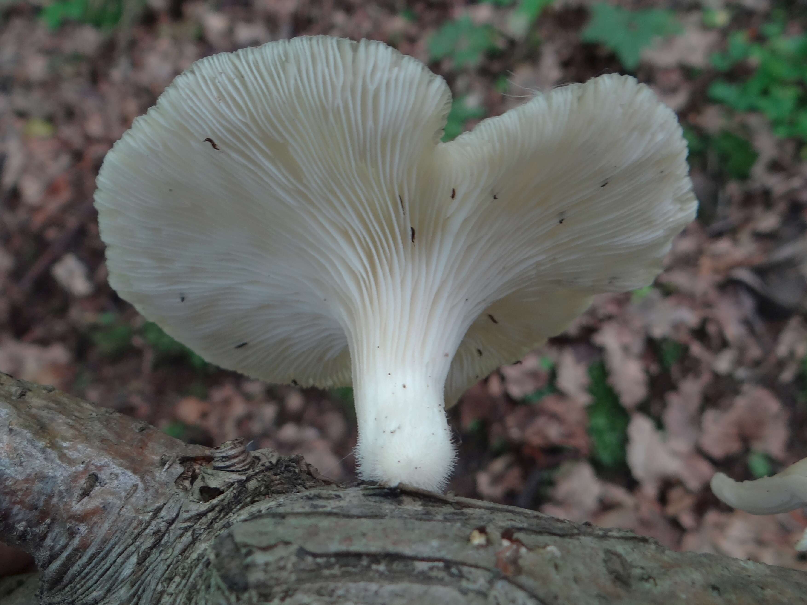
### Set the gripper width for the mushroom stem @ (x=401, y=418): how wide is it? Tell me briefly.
I'd put it at 0.013 m.

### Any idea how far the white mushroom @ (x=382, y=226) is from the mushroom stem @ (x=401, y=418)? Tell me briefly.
Close to 0.029 m.

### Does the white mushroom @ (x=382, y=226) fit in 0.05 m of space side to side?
no

